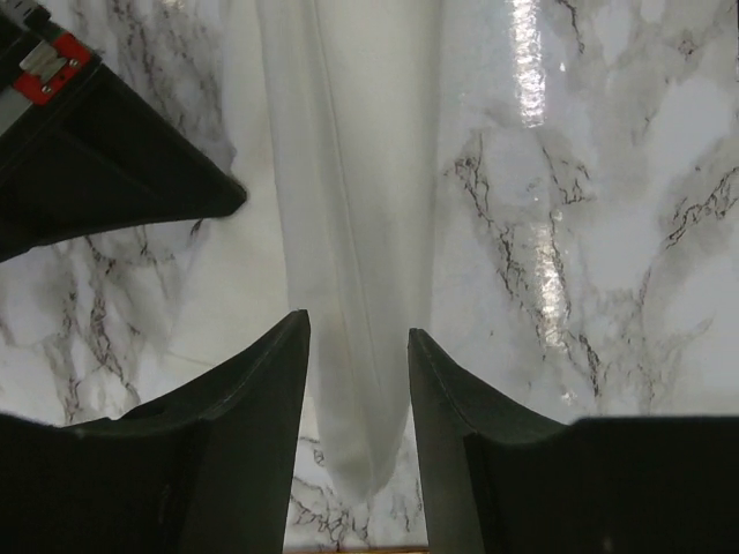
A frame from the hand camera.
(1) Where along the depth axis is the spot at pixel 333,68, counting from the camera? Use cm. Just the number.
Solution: 19.6
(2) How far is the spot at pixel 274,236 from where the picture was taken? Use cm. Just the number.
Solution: 21.1
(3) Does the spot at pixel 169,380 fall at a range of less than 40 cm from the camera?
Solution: yes
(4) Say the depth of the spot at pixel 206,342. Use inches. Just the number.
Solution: 8.8
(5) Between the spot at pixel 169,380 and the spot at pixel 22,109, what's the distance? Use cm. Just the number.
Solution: 14.9
